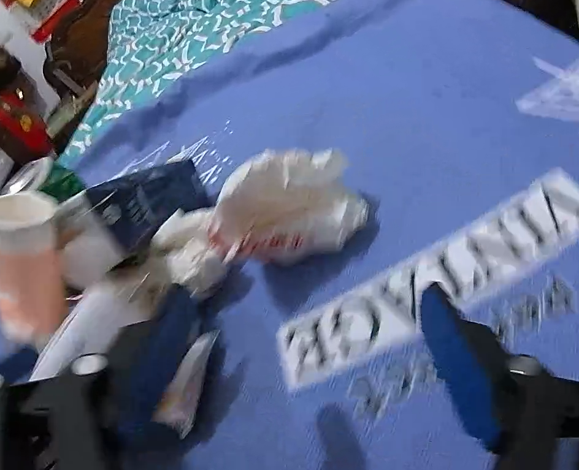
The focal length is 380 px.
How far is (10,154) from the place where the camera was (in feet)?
5.446

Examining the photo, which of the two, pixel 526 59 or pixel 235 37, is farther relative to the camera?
pixel 235 37

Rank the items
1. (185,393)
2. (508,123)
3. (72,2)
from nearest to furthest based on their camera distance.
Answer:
(185,393), (508,123), (72,2)

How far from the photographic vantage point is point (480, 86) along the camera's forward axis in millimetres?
225

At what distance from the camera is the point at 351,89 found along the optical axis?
305 millimetres

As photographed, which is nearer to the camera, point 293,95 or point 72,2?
point 293,95

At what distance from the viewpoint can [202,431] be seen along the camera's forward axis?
17.8cm

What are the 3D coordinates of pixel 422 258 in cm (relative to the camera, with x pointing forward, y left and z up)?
(17.6, -6.4, -1.2)

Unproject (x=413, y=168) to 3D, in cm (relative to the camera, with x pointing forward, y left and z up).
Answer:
(21.4, -7.4, 3.9)

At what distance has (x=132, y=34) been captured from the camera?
4.924 feet

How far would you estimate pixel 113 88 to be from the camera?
35.64 inches

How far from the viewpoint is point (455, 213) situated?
0.592ft

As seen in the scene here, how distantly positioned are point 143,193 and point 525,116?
244 mm

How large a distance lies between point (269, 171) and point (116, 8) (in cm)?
214.5

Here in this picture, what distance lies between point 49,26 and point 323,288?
2.414 metres

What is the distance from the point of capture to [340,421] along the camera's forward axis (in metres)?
0.149

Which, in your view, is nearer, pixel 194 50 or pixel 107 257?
pixel 107 257

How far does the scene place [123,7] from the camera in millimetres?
1637

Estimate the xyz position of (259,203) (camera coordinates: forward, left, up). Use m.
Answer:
(0.176, 0.014, 0.014)

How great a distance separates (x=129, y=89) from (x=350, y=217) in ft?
2.707

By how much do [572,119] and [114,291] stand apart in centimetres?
26.1

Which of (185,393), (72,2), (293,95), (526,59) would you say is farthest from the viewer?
(72,2)

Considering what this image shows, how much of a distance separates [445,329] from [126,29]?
2.010m
